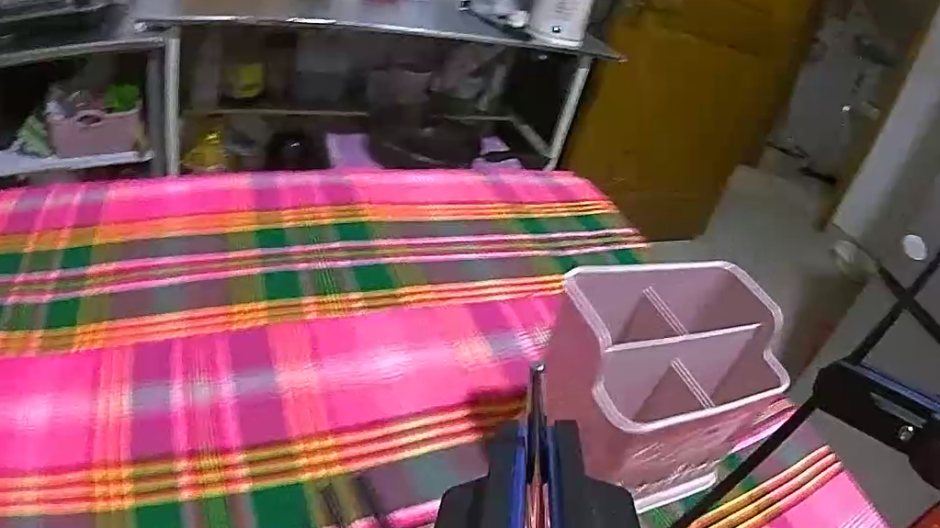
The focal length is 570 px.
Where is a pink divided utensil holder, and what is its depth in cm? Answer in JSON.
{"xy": [662, 359], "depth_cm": 34.2}
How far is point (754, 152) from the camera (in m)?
3.30
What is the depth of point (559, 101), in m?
1.55
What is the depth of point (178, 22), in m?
0.87
